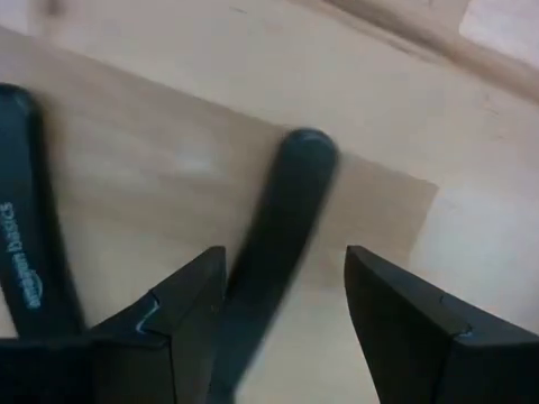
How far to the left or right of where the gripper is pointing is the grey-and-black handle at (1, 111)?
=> left: 0.08 m
